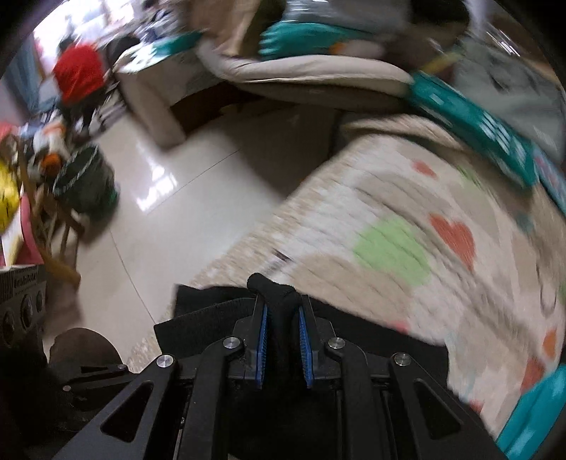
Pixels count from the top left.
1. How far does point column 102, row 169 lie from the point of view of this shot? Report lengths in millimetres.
628 mm
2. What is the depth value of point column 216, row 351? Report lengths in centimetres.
6.2 cm
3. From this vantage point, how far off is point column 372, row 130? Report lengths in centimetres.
33.9 cm
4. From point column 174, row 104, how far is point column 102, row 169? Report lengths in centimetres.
43.1 cm
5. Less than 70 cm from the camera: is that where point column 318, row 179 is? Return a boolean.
True
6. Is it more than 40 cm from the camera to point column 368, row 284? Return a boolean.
False
